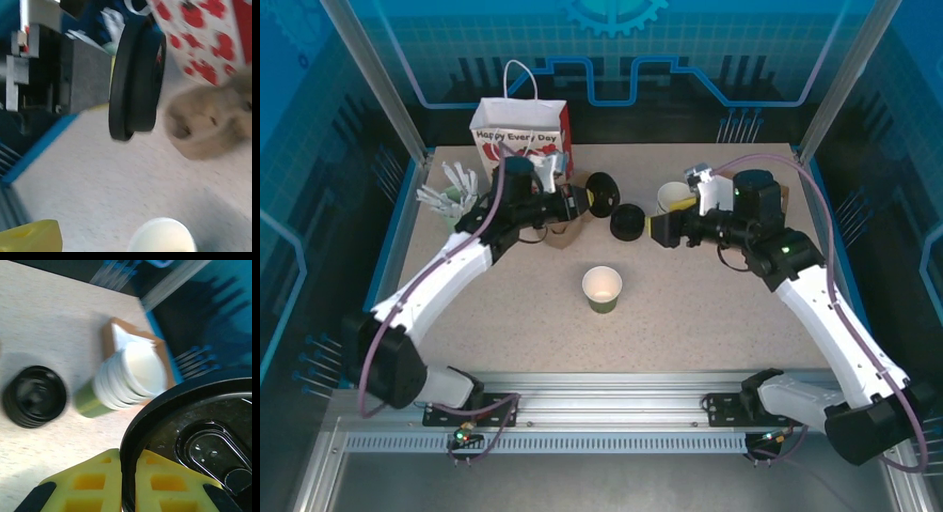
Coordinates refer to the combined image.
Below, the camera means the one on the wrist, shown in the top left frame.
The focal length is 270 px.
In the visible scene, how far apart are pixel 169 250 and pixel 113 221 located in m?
0.154

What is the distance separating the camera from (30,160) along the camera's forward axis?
2.557ft

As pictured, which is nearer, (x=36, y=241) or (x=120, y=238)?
(x=36, y=241)

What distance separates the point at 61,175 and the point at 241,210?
16.88 inches

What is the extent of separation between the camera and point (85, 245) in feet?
1.629

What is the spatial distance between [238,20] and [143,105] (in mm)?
284

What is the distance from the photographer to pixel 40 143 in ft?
2.639

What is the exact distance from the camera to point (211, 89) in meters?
0.429

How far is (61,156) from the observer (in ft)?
2.314

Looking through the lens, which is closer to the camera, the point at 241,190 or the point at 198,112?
the point at 241,190

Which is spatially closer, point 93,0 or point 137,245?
point 137,245

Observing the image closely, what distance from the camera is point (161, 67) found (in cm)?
19.2

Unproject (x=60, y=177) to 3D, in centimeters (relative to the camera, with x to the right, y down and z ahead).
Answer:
(-15.4, 12.4, 65.5)

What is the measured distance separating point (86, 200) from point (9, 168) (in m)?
0.354

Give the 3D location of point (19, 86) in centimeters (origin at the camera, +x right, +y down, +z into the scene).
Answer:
(-7.6, -2.9, 20.5)

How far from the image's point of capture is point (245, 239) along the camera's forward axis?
1.165 ft

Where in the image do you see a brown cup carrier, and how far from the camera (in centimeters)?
[234,108], 38.7 centimeters

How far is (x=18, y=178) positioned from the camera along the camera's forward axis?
0.761m
